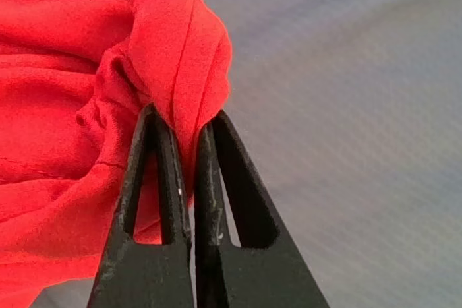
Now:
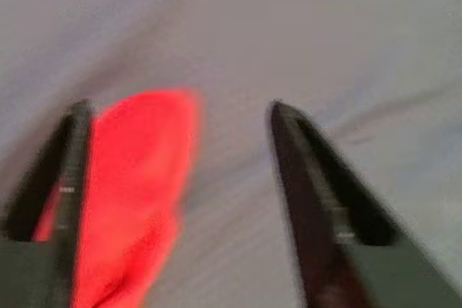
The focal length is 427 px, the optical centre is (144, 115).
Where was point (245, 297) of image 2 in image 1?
out of view
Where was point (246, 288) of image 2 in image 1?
out of view
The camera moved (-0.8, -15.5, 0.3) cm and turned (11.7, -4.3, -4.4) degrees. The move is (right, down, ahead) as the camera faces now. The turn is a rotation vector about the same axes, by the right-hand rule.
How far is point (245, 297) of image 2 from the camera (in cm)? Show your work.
Same point in image 1: out of view, so can't triangulate
Estimated depth ≈ 23.2 cm
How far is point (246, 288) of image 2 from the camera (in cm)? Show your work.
Same point in image 1: out of view, so can't triangulate
Estimated depth ≈ 23.3 cm
